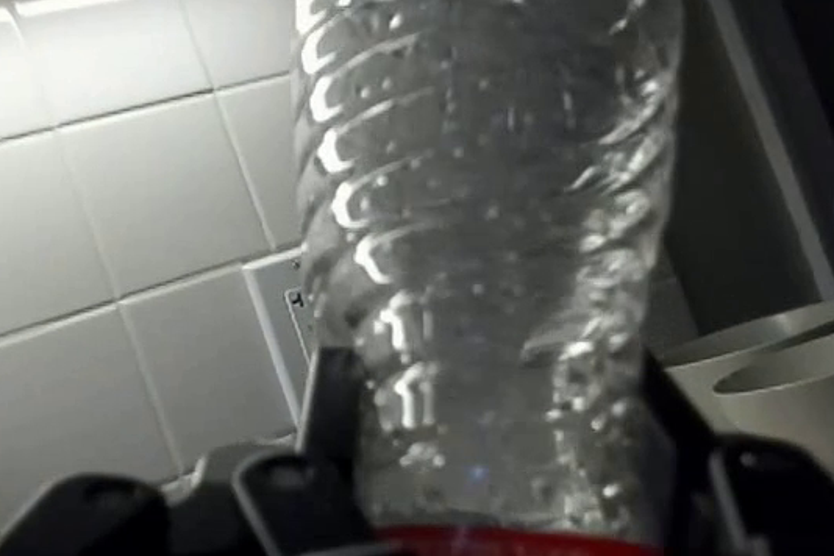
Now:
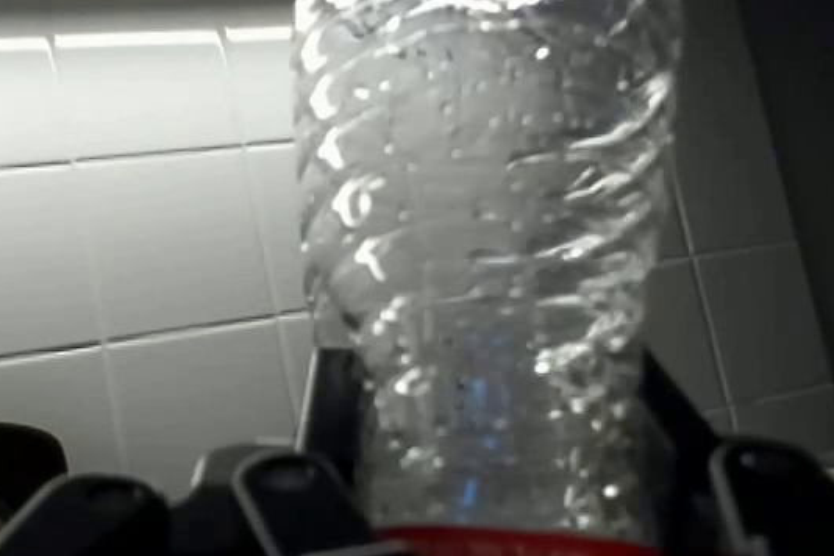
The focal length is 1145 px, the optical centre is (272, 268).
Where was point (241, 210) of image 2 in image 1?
[63, 194]
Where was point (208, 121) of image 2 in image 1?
[13, 105]
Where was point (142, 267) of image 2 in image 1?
out of view
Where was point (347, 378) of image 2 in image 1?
on the gripper
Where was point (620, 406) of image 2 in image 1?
on the gripper
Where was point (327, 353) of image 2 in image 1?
on the gripper
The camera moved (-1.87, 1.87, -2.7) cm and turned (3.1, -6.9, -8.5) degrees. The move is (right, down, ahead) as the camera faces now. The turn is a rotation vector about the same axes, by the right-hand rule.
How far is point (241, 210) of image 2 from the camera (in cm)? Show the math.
In image 1: (63, 194)
Lens distortion: small
With the camera's turn undone = (63, 194) rotated by (-3.1, 6.9, 8.5) degrees = (211, 237)
Disparity in x = 211 − 241 = -30 px
Pixels from centre = 211 − 272 = -61 px
Depth = (focal length × move right − pixels from centre × move ahead) / disparity = (1145 × (-1.87) − (-61) × (-2.7)) / (-30) = (-2141.15 − 164.7) / (-30) = -2305.85 / (-30) = 76.9 cm
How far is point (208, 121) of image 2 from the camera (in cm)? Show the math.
In image 1: (13, 105)
Lens distortion: small
With the camera's turn undone = (13, 105) rotated by (-3.1, 6.9, 8.5) degrees = (177, 145)
Disparity in x = 177 − 208 = -31 px
Pixels from centre = 177 − 272 = -95 px
Depth = (focal length × move right − pixels from centre × move ahead) / disparity = (1145 × (-1.87) − (-95) × (-2.7)) / (-31) = (-2141.15 − 256.5) / (-31) = -2397.65 / (-31) = 77.3 cm
